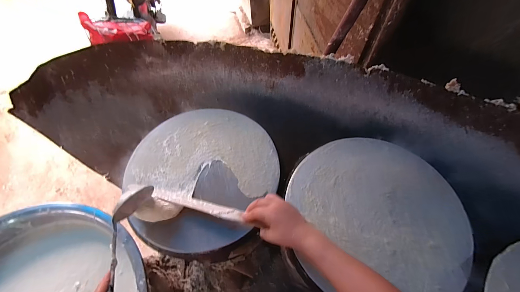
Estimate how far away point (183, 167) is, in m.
0.552
